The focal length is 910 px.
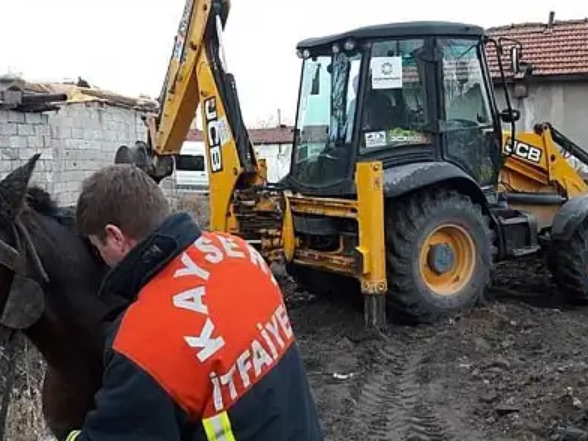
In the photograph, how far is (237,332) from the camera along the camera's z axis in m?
2.01

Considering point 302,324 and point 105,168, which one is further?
point 302,324

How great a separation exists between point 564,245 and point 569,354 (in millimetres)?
2363

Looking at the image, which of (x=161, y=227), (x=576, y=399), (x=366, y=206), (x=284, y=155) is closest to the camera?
(x=161, y=227)

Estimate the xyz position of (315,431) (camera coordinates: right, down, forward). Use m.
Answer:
(0.05, 0.53, 2.26)

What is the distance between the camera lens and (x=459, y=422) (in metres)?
5.90

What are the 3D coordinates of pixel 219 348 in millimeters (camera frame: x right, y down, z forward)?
(-162, 279, 1969)

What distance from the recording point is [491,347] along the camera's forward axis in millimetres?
7831

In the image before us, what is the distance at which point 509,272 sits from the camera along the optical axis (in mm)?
11502

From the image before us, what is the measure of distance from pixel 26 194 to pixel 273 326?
1.12m

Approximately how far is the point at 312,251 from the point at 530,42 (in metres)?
15.5

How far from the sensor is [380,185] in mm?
7882

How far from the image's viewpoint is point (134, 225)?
217 centimetres

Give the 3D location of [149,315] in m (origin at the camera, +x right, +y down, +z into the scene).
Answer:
(-0.32, 0.21, 1.97)

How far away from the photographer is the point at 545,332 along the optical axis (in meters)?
8.17

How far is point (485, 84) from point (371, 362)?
3.20 meters

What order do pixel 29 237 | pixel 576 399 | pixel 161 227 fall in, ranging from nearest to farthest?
pixel 161 227 → pixel 29 237 → pixel 576 399

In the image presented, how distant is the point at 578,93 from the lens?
20.8 m

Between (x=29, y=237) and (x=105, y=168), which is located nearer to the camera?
(x=105, y=168)

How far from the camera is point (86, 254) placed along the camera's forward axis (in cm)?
296

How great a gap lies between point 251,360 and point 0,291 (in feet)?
3.45

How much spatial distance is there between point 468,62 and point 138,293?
7384 mm

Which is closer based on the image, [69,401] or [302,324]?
[69,401]
